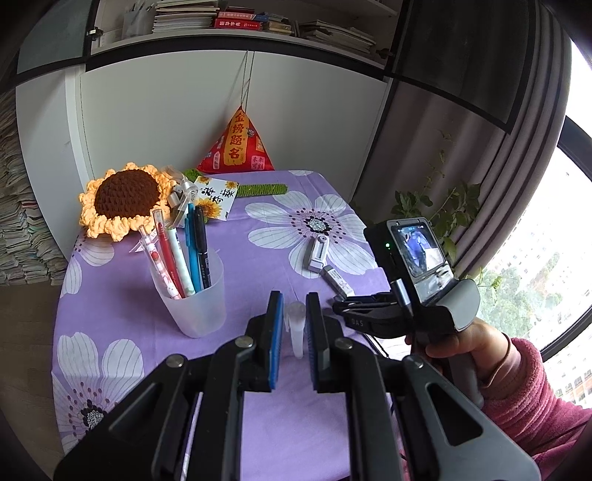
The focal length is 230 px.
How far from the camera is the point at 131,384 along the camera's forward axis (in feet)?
0.544

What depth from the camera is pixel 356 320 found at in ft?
0.672

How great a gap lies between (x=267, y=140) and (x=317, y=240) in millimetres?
481

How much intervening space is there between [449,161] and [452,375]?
28.03 inches

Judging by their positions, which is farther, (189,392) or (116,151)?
(116,151)

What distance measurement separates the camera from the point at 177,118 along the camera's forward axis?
0.521 meters

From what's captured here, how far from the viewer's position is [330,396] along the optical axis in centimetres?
21.7

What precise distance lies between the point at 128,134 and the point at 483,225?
1.143m

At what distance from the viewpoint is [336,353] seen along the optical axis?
7.6 centimetres

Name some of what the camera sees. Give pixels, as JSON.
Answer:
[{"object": "pen cup", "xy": [192, 292]}, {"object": "translucent pen", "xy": [296, 329]}]

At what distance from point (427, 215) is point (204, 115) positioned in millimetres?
761

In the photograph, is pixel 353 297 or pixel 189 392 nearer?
pixel 189 392

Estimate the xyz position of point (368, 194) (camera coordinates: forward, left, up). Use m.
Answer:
(1.020, -0.336, 0.225)

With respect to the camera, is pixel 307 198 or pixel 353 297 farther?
pixel 307 198

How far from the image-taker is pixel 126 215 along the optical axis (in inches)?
11.44

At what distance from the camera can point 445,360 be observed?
0.156m

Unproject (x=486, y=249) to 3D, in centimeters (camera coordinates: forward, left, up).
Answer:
(56.0, -62.9, -2.6)

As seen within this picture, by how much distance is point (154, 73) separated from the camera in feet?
1.285
